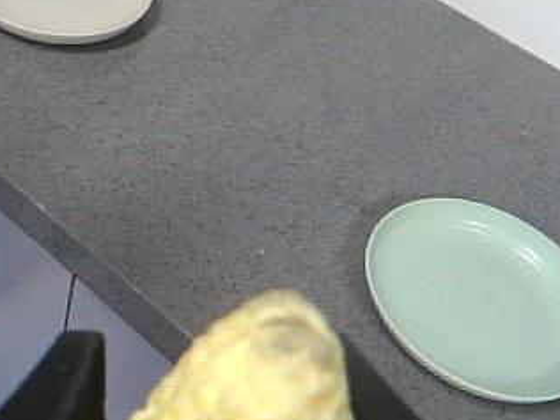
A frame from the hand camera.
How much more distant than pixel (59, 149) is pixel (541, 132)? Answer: approximately 19.6 cm
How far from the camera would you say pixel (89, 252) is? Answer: approximately 67.5 cm
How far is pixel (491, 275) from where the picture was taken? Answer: approximately 76.0 cm
